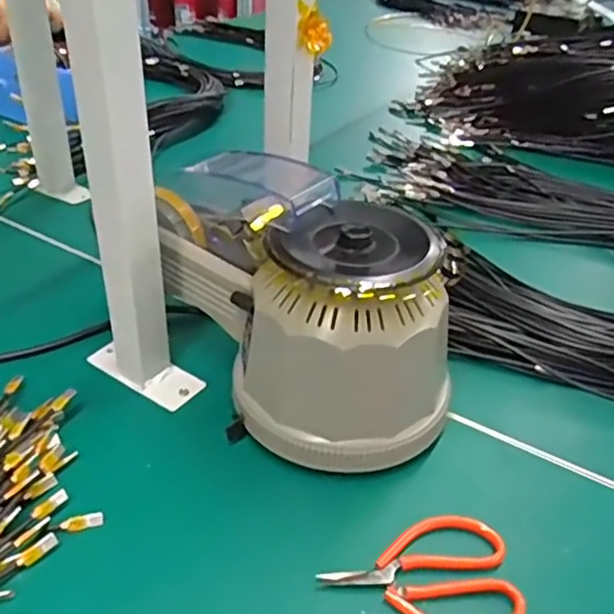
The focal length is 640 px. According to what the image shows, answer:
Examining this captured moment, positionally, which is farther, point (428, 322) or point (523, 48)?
point (523, 48)

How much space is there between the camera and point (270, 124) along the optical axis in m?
0.56

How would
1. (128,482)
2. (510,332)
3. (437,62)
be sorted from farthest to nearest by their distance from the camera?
1. (437,62)
2. (510,332)
3. (128,482)

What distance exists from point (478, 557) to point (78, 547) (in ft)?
0.80

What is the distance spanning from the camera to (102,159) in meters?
0.40

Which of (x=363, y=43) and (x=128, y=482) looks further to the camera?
(x=363, y=43)

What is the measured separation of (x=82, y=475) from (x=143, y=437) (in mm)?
51

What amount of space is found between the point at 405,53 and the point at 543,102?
52.5cm

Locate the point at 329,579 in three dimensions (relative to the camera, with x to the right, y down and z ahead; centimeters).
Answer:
(1.3, 16.0, 37.6)

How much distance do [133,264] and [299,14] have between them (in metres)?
0.23

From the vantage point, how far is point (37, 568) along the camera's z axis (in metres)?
0.38

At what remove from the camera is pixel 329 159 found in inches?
36.23

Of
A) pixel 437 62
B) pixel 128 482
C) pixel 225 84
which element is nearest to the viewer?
pixel 128 482

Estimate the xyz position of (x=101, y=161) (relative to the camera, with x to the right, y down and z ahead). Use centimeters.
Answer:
(-12.7, -9.0, 39.6)

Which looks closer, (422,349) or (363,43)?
(422,349)

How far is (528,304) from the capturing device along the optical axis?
59.1 cm

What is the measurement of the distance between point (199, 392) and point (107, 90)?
0.781ft

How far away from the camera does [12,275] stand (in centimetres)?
68.5

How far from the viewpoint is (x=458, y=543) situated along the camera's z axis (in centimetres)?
40.0

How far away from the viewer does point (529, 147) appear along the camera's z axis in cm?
100.2

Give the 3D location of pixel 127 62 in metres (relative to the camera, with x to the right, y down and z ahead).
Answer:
(-0.105, -0.143, 0.375)

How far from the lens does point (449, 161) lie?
87.9cm

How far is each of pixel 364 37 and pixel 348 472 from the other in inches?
53.75
